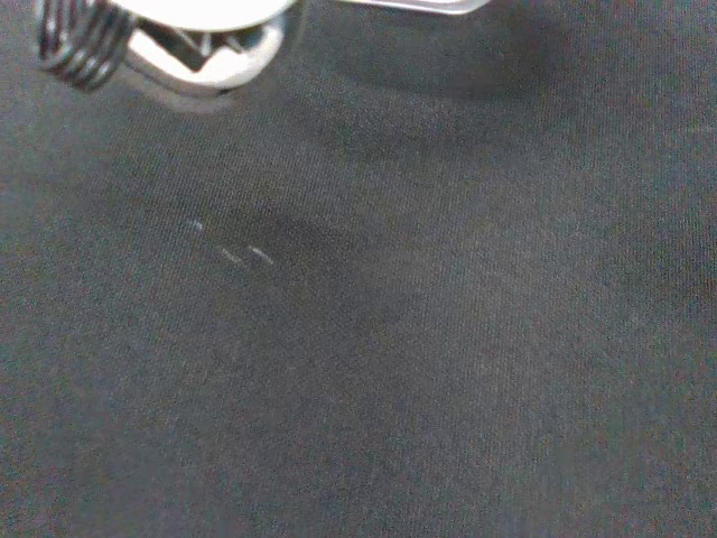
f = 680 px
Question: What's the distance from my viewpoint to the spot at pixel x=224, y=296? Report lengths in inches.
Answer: 5.4 inches

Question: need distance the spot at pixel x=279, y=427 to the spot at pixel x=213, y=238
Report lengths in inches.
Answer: 1.6 inches

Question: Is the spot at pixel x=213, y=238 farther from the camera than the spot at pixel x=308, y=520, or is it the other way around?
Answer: The spot at pixel x=213, y=238

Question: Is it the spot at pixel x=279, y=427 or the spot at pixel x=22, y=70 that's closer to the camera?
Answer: The spot at pixel x=279, y=427

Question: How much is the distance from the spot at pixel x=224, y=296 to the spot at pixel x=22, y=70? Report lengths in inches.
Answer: 2.9 inches

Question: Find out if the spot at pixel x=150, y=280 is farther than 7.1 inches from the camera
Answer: No

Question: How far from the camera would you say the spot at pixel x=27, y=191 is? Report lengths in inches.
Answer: 5.7 inches

